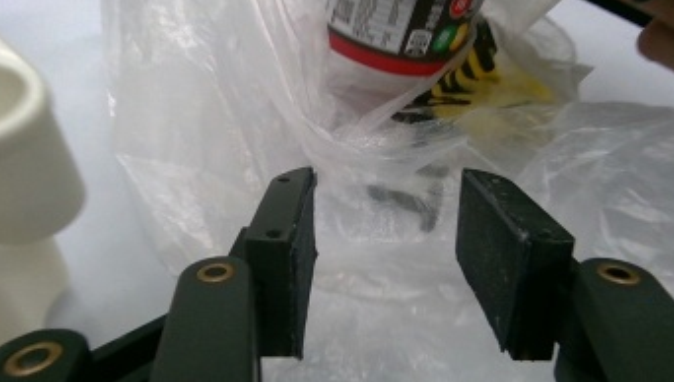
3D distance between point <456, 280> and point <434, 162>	5.4 centimetres
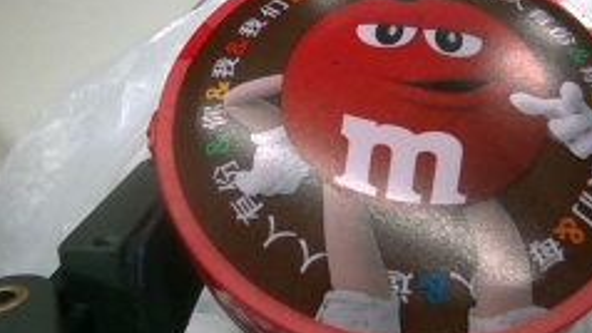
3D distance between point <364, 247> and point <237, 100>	2.8 centimetres
